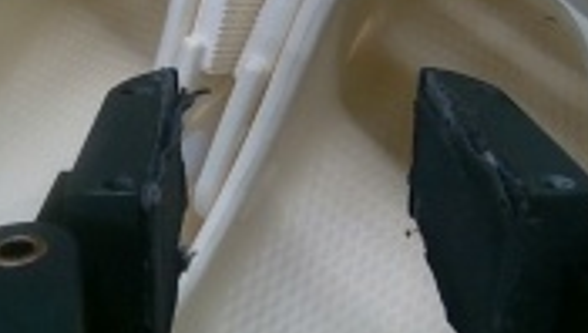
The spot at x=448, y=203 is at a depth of 9.2 cm.
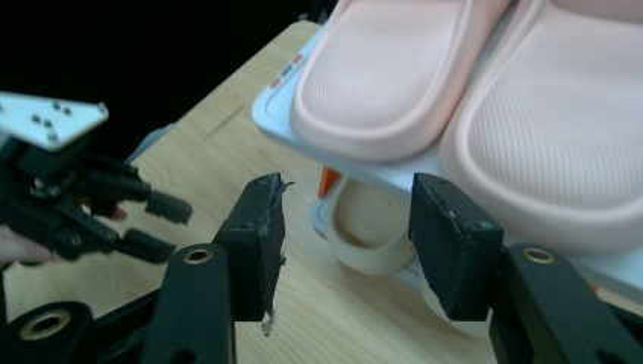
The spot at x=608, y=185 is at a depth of 12.6 cm.
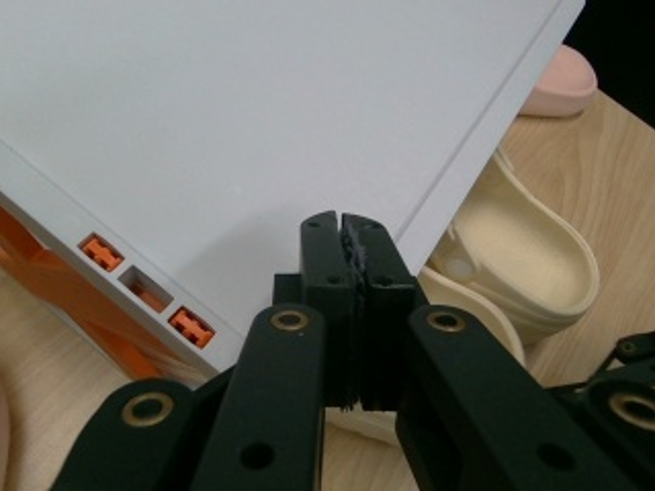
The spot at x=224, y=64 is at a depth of 13.3 cm.
